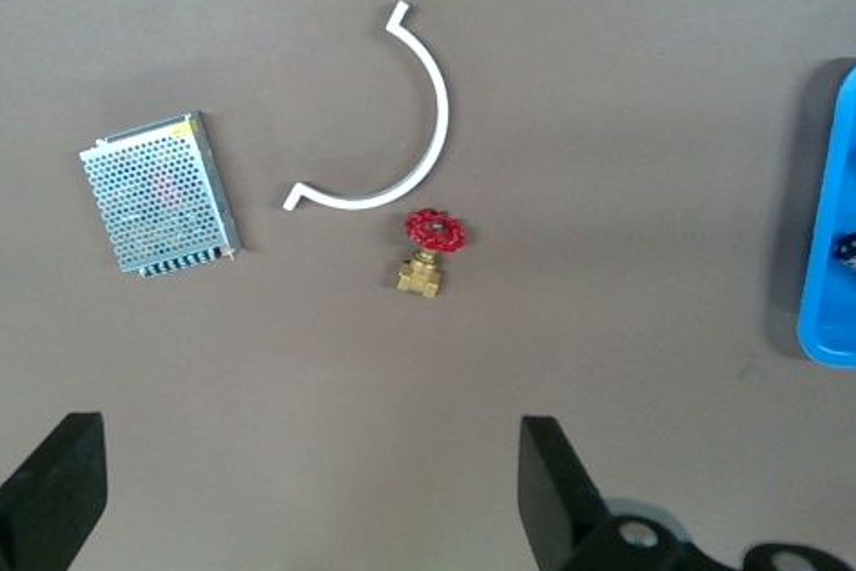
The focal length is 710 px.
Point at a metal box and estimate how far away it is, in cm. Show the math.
Location: (155, 176)
Opposite edges: (138, 129), (182, 267)
Span in pixels = √((182 - 138)² + (267 - 129)²) = 145 px
Real span ≈ 12.5 cm
Depth = focal length × real span / span in pixels = 710 × 12.5 / 145 = 61.2 cm
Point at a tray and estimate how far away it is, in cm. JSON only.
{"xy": [851, 327], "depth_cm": 61.1}
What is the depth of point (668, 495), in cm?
66.0
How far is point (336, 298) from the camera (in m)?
0.640
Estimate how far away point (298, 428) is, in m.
0.667
